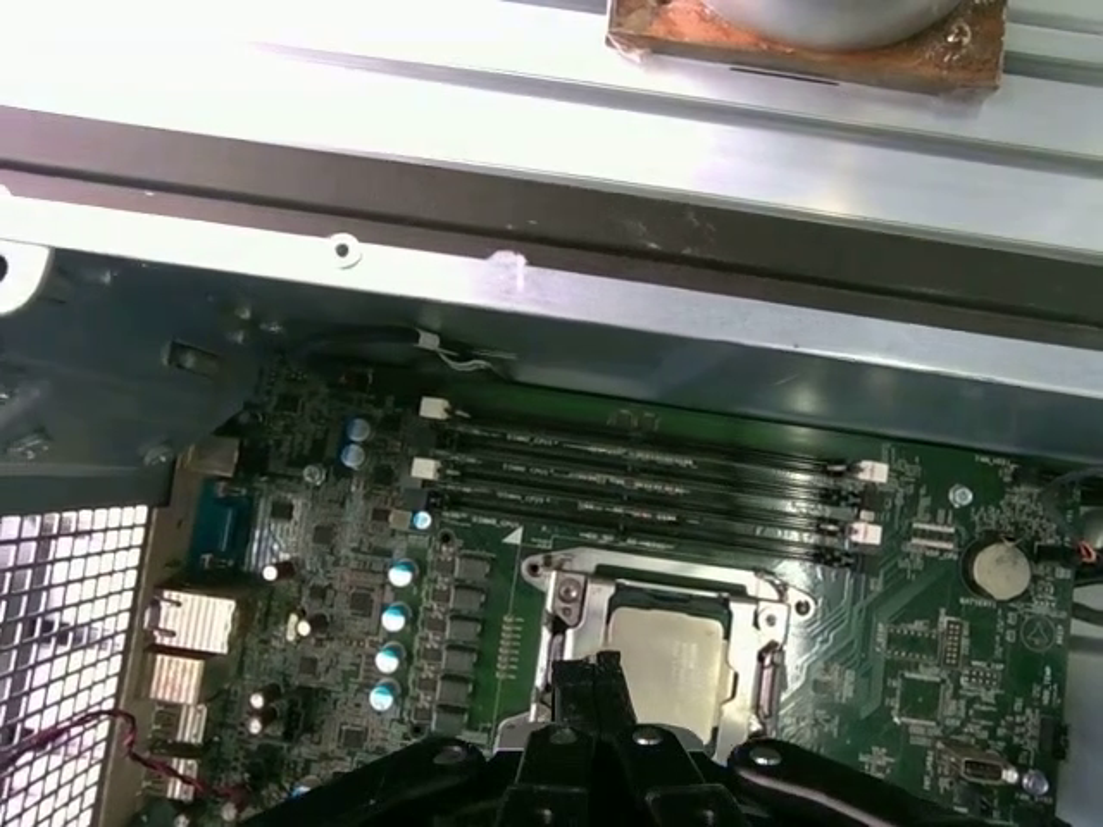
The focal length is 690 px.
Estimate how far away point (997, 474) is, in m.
0.24
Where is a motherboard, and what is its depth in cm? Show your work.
Pixel: (416, 538)
Edges: (181, 591), (1071, 595)
Span in pixels = √((1071 − 181)² + (595 − 591)²) = 890 px
Actual span ≈ 30.0 cm
Depth = focal length × actual span / span in pixels = 690 × 30.0 / 890 = 23.3 cm
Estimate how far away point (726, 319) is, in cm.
9.4
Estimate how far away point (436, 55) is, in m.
0.27
